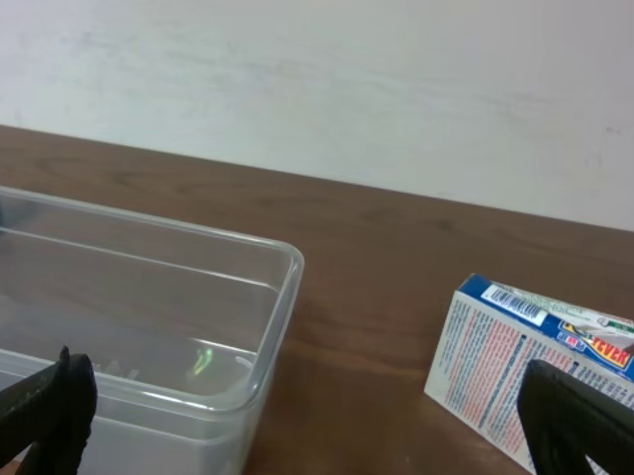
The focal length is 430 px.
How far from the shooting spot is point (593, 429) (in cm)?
7.3

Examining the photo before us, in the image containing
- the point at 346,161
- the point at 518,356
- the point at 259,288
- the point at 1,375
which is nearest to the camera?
the point at 1,375

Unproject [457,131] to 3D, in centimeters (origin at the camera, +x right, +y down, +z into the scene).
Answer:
(18.5, -14.0, 56.8)

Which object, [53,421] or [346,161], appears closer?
[53,421]

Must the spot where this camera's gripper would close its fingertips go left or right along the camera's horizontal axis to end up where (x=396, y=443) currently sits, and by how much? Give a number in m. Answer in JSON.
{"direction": "right", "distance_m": 0.054}

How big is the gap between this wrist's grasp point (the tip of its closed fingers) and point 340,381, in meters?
0.231

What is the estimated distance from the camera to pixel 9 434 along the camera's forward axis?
6.8 cm

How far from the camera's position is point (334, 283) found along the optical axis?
0.417m

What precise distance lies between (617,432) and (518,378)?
200mm

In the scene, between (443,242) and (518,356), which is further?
(443,242)

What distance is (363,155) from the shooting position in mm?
598

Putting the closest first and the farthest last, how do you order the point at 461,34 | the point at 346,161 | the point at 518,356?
the point at 518,356, the point at 461,34, the point at 346,161

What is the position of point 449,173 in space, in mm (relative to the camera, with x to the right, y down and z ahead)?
(184, -89, 599)

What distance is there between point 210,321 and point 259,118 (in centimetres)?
35.4

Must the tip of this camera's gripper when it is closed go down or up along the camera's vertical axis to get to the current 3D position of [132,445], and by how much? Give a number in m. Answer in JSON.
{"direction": "down", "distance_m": 0.062}

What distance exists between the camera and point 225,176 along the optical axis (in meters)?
0.592

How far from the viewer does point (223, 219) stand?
49.2 centimetres

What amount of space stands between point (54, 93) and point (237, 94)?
28.1 centimetres

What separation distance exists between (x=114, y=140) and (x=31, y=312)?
381mm

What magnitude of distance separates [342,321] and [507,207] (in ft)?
1.201

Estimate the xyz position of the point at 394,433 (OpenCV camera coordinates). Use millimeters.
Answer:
(51, 129, 283)

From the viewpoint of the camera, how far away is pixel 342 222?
52.2 cm

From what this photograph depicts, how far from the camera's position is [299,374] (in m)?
0.315

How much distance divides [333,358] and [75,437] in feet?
0.846

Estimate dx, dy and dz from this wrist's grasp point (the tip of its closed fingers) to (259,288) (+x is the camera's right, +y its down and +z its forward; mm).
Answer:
(-37, 0, 197)

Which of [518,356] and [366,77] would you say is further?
[366,77]

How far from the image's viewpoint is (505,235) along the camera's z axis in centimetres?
54.8
